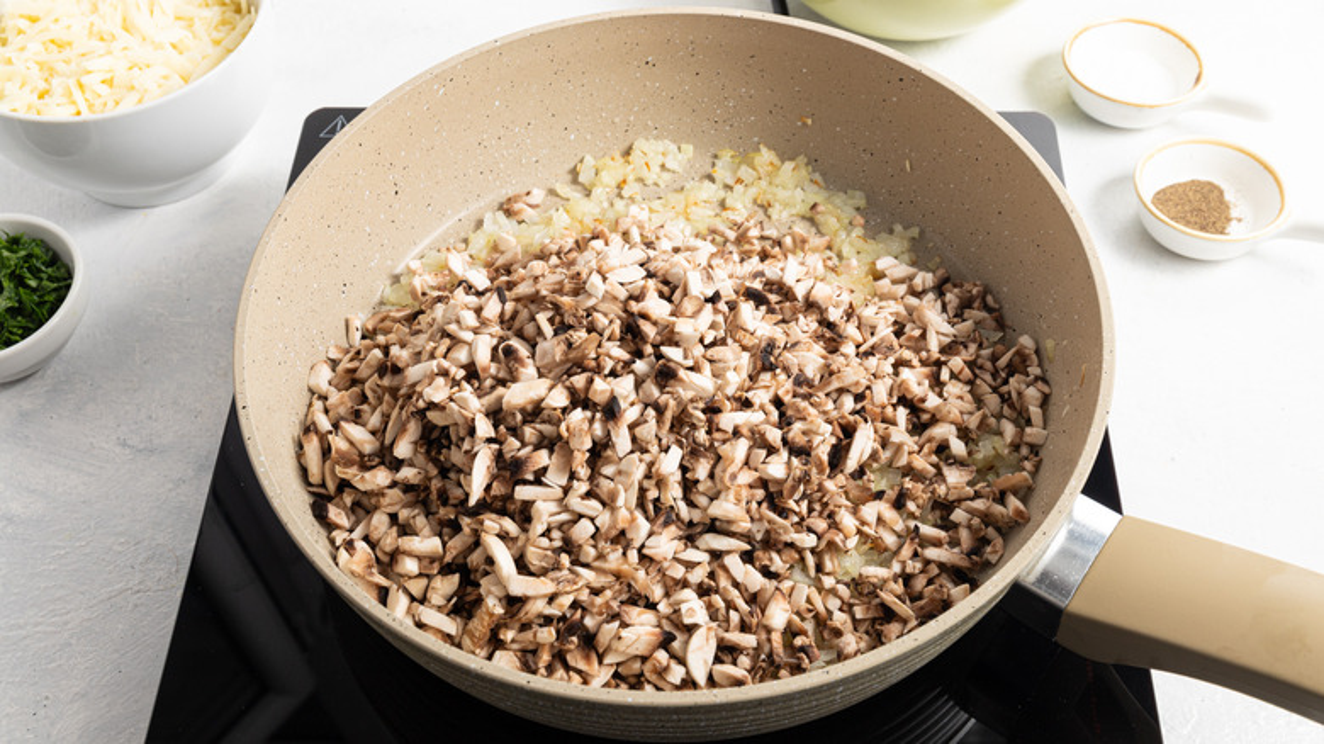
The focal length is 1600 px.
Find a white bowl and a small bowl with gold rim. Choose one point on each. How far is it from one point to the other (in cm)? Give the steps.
White bowl: pixel (1234, 184), depth: about 68.8 cm
Small bowl with gold rim: pixel (1133, 72), depth: about 72.8 cm
Offset in the image plane: about 6.4 cm
Depth offset = 72.8 - 68.8 = 4.0 cm
Straight-line distance = sqrt(offset in the image plane^2 + depth offset^2) = sqrt(6.4^2 + 4.0^2) = 7.5 cm
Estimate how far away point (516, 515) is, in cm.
53.0
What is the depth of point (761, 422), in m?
0.539
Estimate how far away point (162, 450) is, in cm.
62.4
